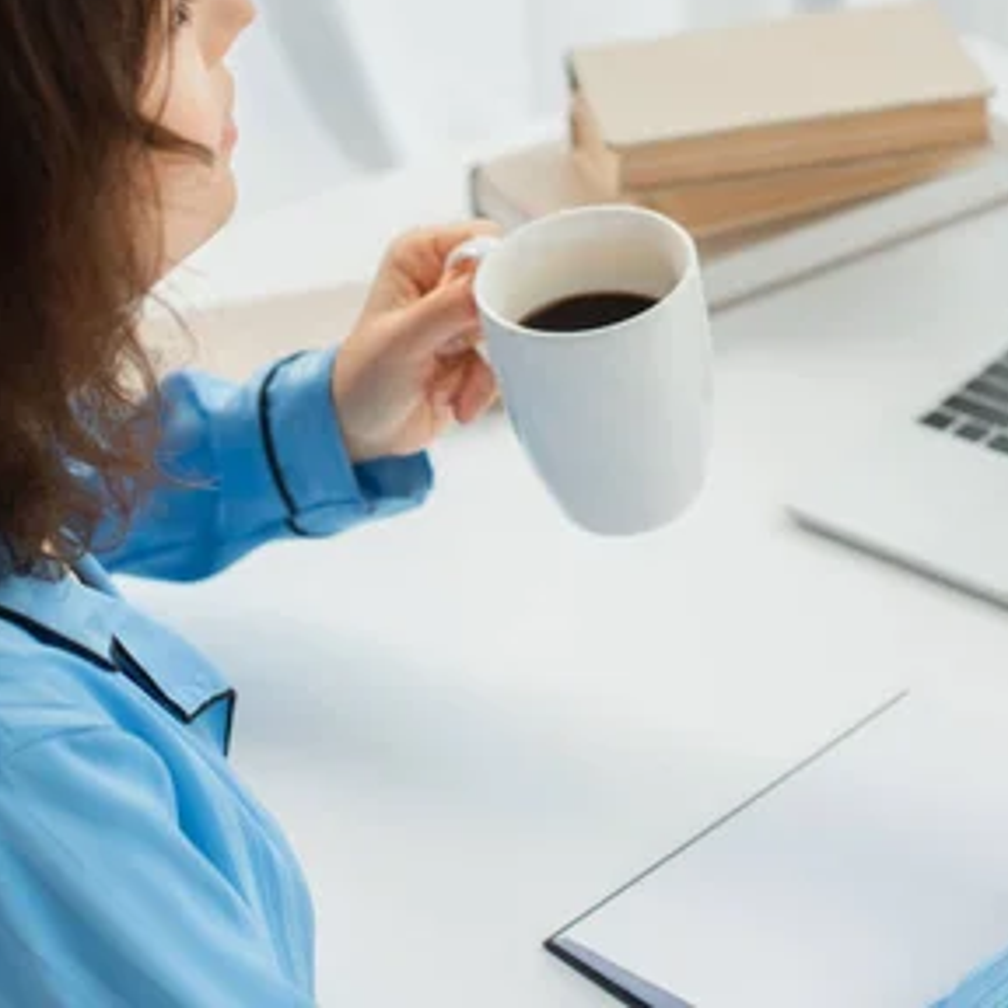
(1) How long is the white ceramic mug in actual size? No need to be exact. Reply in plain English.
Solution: About 13 cm, I think.
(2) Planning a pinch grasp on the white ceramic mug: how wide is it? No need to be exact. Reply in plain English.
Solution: Around 8 cm, I'd say.
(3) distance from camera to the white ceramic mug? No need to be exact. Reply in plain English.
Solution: Around 138 cm.
